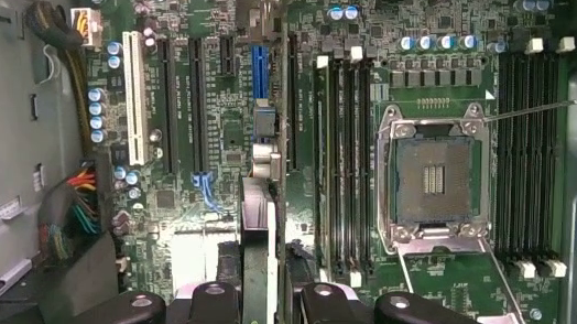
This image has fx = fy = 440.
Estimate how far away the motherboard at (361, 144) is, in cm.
29.7
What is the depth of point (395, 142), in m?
0.29
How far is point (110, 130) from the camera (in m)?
0.29
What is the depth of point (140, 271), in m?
0.30
